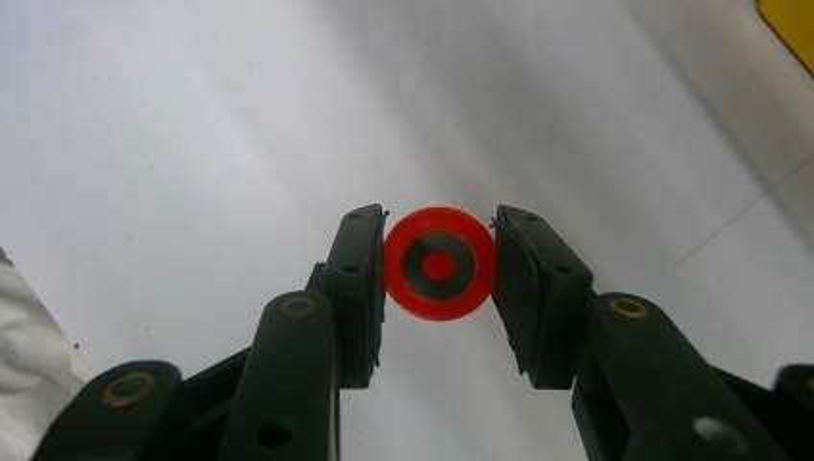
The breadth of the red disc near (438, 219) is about 0.023 m.
